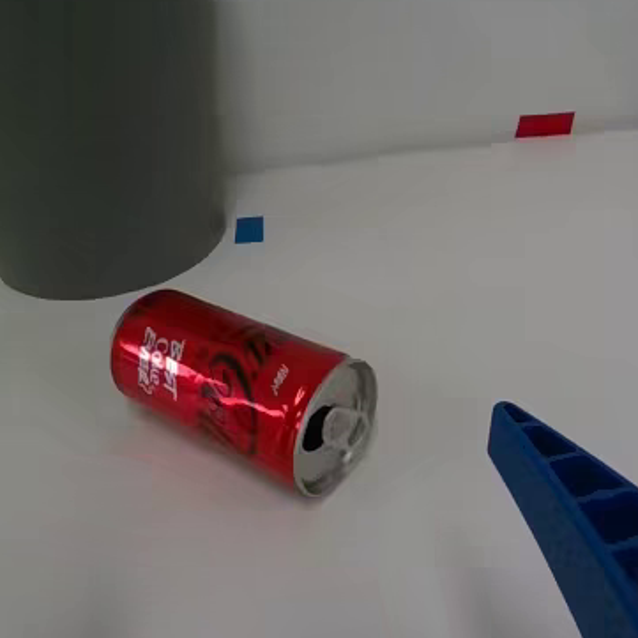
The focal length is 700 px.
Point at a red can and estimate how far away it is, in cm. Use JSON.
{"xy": [308, 417], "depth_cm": 24.2}
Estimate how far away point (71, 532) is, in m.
0.258
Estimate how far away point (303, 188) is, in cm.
52.2
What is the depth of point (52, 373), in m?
0.351
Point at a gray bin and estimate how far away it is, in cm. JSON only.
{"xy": [68, 57], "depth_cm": 34.1}
